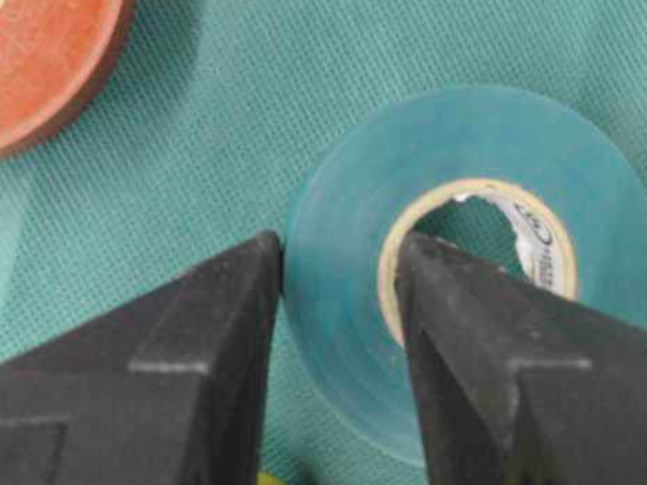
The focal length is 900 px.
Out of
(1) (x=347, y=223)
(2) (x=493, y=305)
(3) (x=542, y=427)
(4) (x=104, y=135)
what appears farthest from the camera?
(4) (x=104, y=135)

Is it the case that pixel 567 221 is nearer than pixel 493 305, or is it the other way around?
pixel 493 305

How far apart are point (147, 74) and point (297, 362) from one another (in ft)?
0.213

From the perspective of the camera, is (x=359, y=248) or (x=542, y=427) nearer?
(x=542, y=427)

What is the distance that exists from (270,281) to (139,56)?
0.065m

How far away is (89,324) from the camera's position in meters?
0.101

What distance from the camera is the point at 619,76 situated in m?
0.188

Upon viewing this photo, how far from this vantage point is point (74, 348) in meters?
0.092

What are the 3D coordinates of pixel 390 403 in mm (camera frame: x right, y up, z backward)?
(12, -28, -157)

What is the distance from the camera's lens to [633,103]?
0.188 metres

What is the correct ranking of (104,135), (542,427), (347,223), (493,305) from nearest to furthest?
(542,427), (493,305), (347,223), (104,135)

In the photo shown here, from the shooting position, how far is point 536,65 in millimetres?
185

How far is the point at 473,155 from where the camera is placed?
156mm

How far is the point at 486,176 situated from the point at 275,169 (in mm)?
44

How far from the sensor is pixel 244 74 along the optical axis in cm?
17.8

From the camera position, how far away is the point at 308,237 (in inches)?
6.03

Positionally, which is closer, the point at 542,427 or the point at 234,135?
the point at 542,427

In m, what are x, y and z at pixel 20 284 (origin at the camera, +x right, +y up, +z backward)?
(-0.059, -0.008, -0.175)

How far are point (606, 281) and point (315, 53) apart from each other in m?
0.071

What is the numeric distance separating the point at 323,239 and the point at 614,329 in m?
0.064

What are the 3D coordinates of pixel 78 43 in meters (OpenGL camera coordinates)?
(-0.043, 0.035, -0.155)

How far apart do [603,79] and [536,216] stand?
0.045 meters

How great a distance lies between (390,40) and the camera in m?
0.181
